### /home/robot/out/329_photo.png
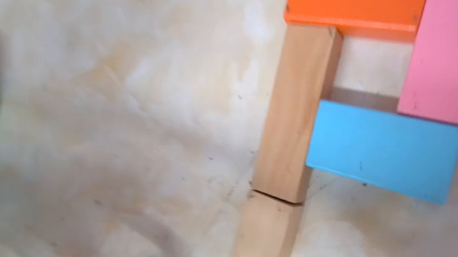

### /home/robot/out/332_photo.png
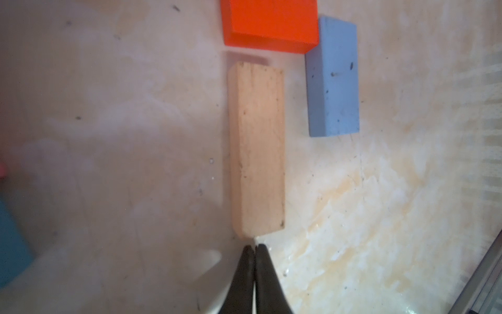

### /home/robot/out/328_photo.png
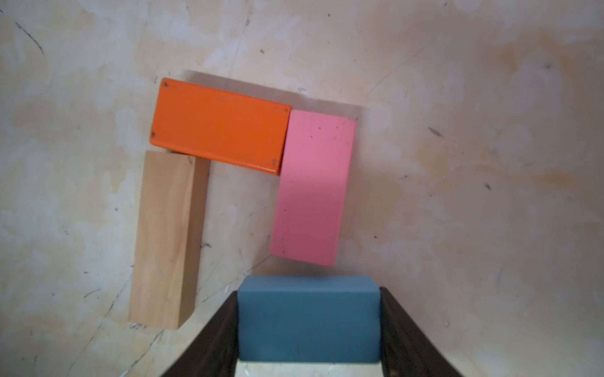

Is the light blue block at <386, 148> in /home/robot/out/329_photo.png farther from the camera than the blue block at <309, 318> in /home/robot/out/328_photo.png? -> yes
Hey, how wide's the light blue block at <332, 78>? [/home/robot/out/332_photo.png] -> 0.031 meters
